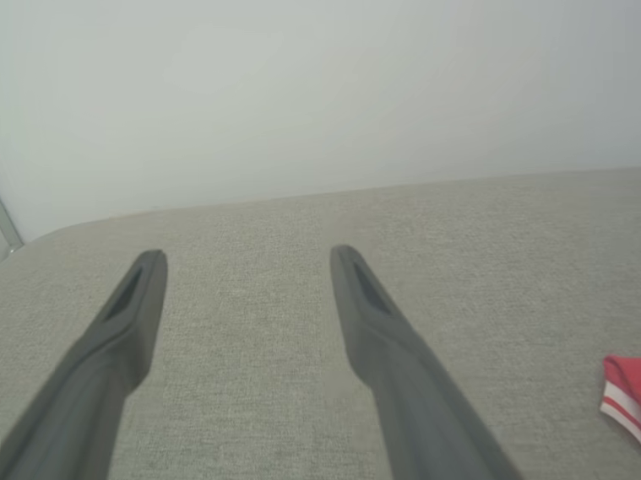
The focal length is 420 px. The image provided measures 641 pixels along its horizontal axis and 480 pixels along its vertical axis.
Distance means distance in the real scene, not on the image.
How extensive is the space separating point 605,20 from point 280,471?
64.6 cm

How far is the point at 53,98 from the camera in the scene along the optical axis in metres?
0.580

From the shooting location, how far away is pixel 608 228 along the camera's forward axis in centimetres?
35.3

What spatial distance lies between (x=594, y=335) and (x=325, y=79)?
1.483 feet

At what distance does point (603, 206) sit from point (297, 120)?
0.386 metres

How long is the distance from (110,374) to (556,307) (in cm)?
28.1

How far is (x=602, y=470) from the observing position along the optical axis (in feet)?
0.641

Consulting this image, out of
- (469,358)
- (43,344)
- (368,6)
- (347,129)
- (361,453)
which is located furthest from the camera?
(347,129)

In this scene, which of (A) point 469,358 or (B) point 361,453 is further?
(A) point 469,358

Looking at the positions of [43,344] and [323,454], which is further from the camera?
[43,344]

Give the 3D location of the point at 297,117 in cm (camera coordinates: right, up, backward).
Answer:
(-3.3, 18.1, -60.2)

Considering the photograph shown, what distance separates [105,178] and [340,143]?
1.288ft

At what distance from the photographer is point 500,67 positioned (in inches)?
22.51

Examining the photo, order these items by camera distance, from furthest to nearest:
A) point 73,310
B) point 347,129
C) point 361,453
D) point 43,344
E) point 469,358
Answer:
point 347,129 → point 73,310 → point 43,344 → point 469,358 → point 361,453

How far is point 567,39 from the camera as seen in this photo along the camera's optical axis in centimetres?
55.6

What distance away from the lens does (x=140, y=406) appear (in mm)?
234

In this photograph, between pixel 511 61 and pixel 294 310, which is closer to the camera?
pixel 294 310

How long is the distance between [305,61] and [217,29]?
12.7cm

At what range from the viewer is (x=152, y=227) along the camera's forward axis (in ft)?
1.460

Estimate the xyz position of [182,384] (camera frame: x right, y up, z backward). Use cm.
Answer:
(-8.4, -8.8, -24.6)

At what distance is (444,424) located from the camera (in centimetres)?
6.4

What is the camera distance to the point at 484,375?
23.9 cm

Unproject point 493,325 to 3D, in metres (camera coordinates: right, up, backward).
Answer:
(0.106, -0.053, -0.270)
